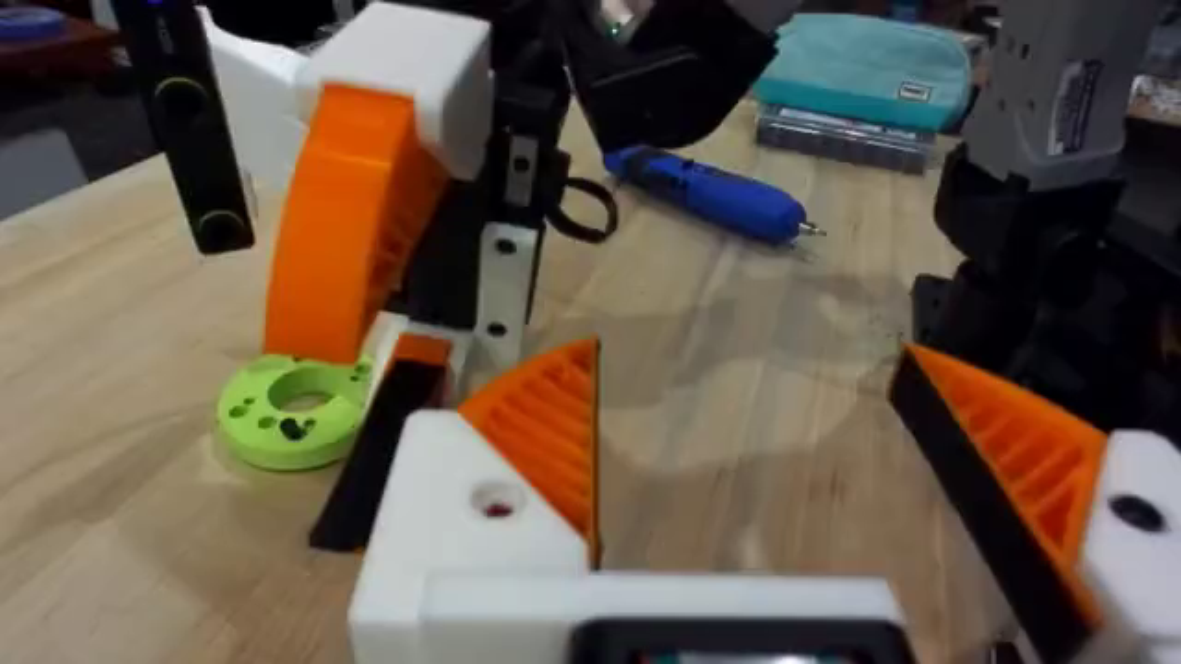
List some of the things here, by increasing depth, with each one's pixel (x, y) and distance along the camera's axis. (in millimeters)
1. green plastic ring: [253, 423], 356 mm
2. blue electric screwdriver: [753, 209], 572 mm

